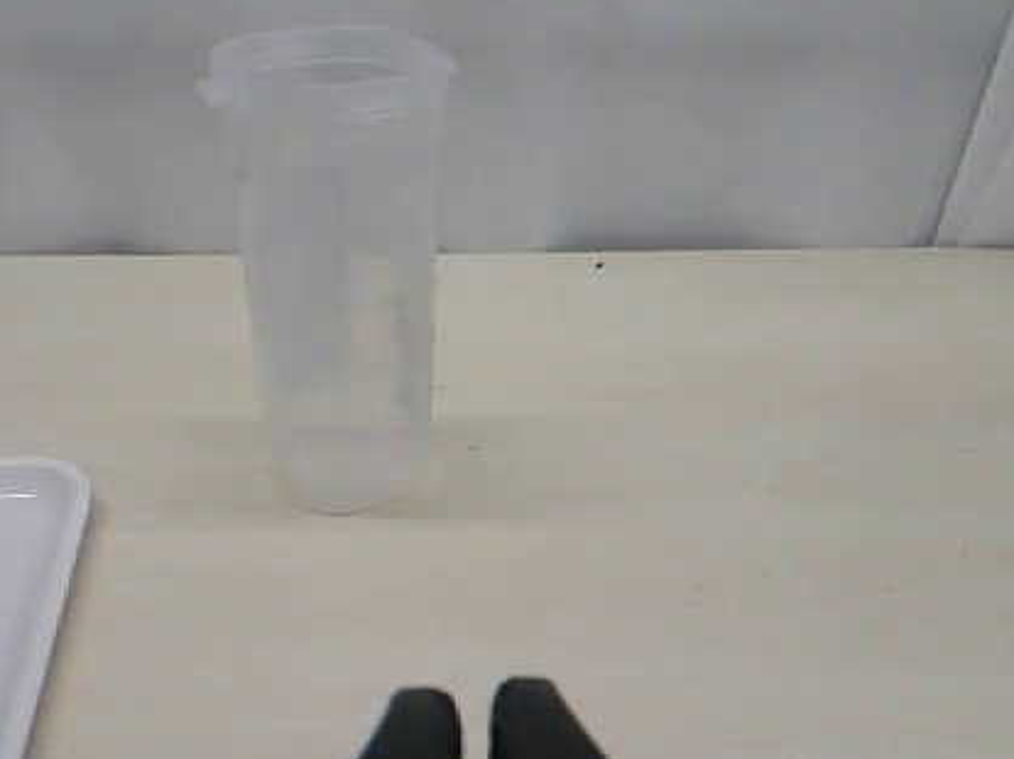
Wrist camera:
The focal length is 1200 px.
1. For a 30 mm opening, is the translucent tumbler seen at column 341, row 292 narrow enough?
No
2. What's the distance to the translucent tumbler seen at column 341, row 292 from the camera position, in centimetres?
Roughly 43.9 cm
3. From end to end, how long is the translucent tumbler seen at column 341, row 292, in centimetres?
Roughly 18.6 cm
